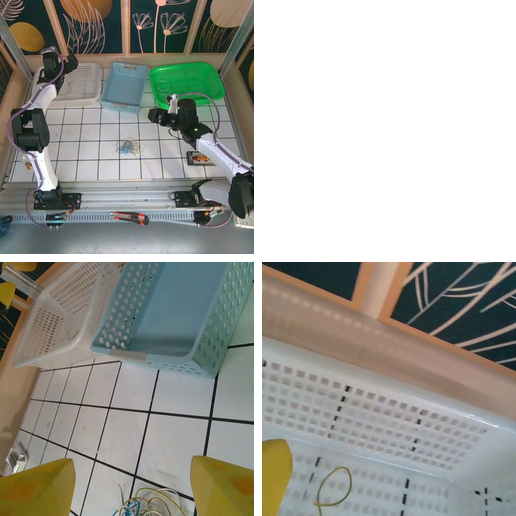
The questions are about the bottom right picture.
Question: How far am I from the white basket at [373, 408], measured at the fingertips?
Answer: 171 millimeters in a straight line.

